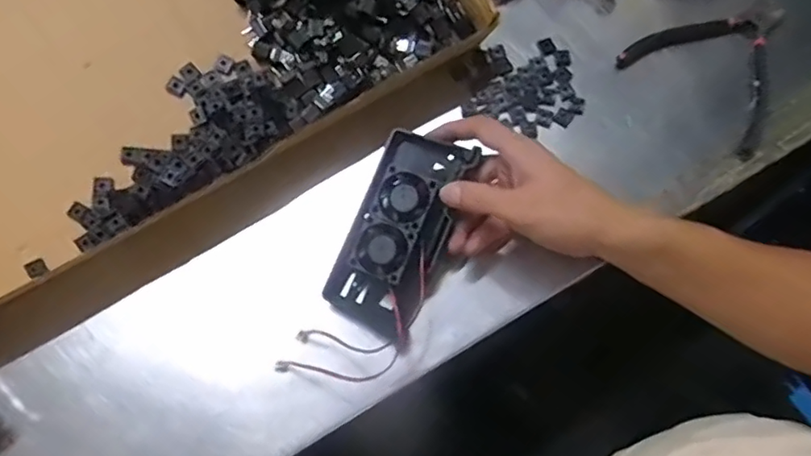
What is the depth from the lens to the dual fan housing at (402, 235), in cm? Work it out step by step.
Edge pixels: (441, 142), (361, 324)
Physical size parallel to the image plane: about 14.4 cm
Size in the image = sqrt((441 - 361)^2 + (324 - 142)^2) = 199 px
Focal length: about 600 px
Depth = focal length * physical size / size in the image = 600 * 14.4 / 199 = 43.4 cm
